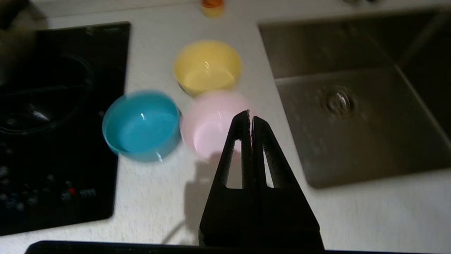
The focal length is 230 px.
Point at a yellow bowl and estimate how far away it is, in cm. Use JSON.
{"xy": [207, 65], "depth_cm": 43.7}
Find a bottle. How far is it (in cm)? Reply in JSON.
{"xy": [215, 10], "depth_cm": 51.4}
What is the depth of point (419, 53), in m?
0.649
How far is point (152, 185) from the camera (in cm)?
33.5
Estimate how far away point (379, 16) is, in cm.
55.7
